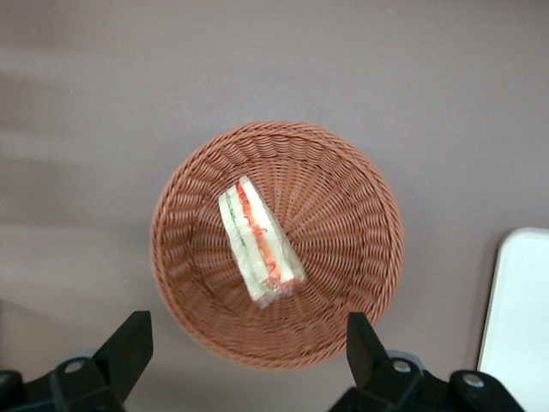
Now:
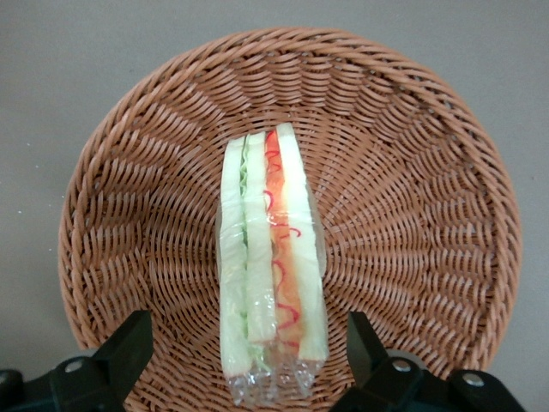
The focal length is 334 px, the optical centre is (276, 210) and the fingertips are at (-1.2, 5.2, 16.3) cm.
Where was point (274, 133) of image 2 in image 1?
[239, 183]
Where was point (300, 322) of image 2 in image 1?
[276, 268]
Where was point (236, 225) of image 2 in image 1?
[236, 238]
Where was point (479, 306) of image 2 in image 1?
[385, 261]
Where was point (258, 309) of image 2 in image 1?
[257, 269]
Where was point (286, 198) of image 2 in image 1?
[255, 216]
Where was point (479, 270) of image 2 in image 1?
[385, 242]
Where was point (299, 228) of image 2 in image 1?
[265, 227]
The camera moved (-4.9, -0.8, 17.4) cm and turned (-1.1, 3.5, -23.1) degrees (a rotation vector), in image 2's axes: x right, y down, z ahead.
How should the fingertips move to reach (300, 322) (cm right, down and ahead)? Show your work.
Match in image 1: (276, 268)
Lens distortion: small
Without the rotation = (276, 268) rotated by (1.1, -3.5, 23.1) degrees = (235, 253)
Shift in y = 253 − 322 = -69 px
Pixels from centre = 253 − 210 = 43 px
Depth = (focal length × move down − pixels from centre × move ahead) ÷ shift = (334 × (-0.8) − 43 × 17.4) ÷ (-69) = (-267.2 − 748.2) ÷ (-69) = -1015.4 ÷ (-69) = 14.7 cm
Right of the camera = (x − centre x) × depth ÷ focal length = (300 − 276) × 14.7 ÷ 334 = 1.1 cm
Down from the camera = (y − centre y) × depth ÷ focal length = (322 − 210) × 14.7 ÷ 334 = 4.9 cm
From the fingertips = (right, down, depth) − fingertips = (1.1, 4.9, 14.7) − (-1.2, 5.2, 16.3) = (2.3, -0.3, -1.6) cm
Between the fingers? maybe
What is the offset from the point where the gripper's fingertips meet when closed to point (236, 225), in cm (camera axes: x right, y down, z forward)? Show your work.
Match in image 1: (236, 238)
Lens distortion: small
Without the rotation = (236, 238) rotated by (1.1, -3.5, 23.1) degrees = (209, 210)
Shift in x = 209 − 236 = -27 px
Pixels from centre = 209 − 276 = -67 px
Depth = (focal length × move right − pixels from centre × move ahead) ÷ shift = (334 × (-4.9) − (-67) × 17.4) ÷ (-27) = (-1636.6 − (-1165.8)) ÷ (-27) = -470.8 ÷ (-27) = 17.4 cm
Right of the camera = (x − centre x) × depth ÷ focal length = (236 − 276) × 17.4 ÷ 334 = -2.1 cm
Down from the camera = (y − centre y) × depth ÷ focal length = (225 − 210) × 17.4 ÷ 334 = 0.8 cm
From the fingertips = (right, down, depth) − fingertips = (-2.1, 0.8, 17.4) − (-1.2, 5.2, 16.3) = (-0.9, -4.4, 1.1) cm
Between the fingers? no
